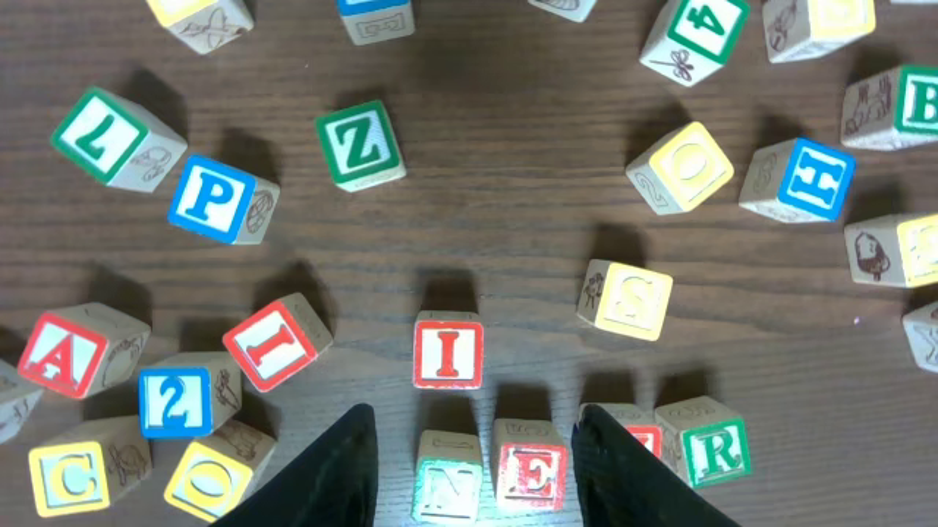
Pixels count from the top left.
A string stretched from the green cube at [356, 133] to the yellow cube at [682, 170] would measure 14.1 centimeters.
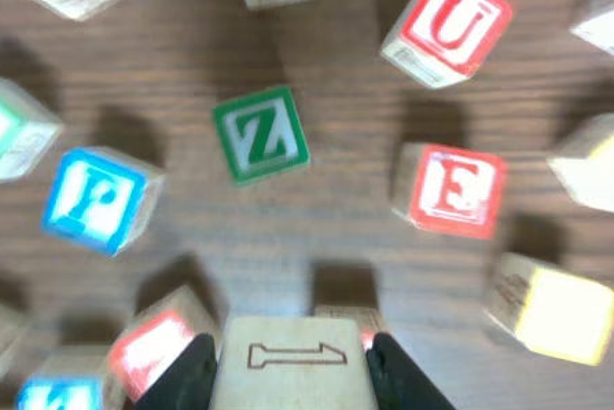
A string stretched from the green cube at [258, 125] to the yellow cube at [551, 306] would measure 13.3 centimeters.
